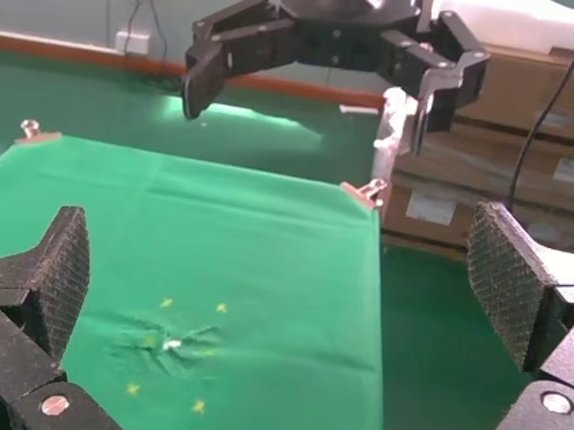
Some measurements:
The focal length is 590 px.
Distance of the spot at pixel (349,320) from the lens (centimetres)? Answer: It's about 69.7cm away.
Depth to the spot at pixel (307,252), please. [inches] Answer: It's 31.4in away.
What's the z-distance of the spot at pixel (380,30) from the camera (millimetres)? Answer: 320mm.
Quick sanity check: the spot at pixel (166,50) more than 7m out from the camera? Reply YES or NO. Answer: NO
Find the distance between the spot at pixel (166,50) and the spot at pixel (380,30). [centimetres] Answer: About 293.4cm, straight-line.
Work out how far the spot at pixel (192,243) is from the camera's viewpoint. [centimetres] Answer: Around 78.5cm.
